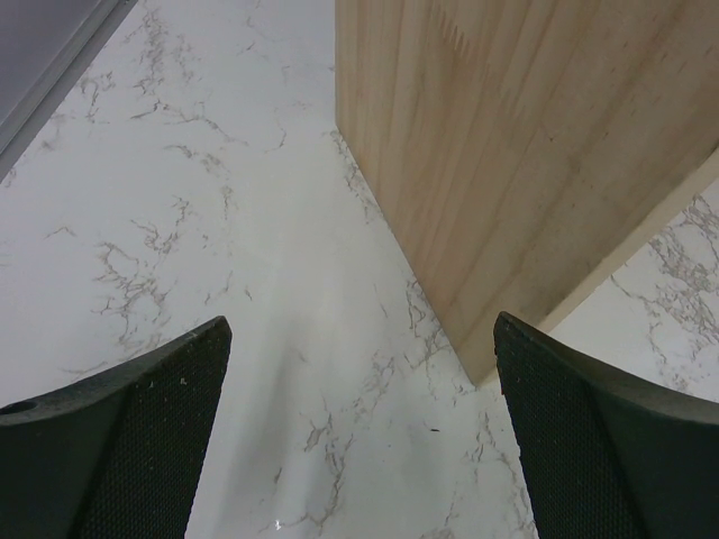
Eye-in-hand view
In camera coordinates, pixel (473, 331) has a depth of 0.20 meters.
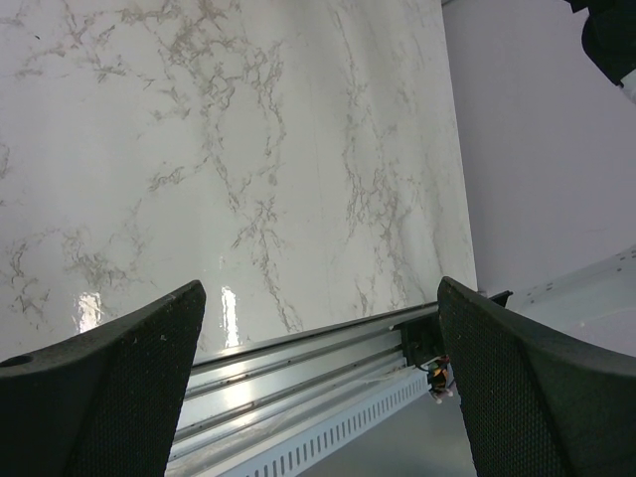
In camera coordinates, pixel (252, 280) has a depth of 0.39 meters.
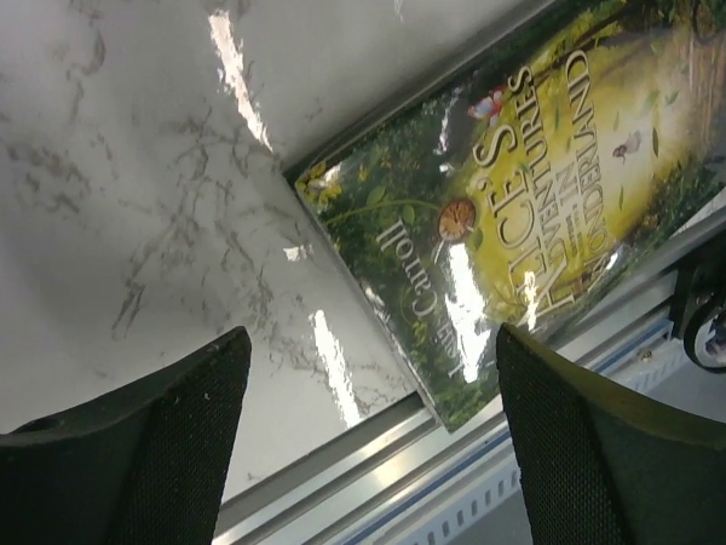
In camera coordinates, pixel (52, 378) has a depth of 0.14 meters.
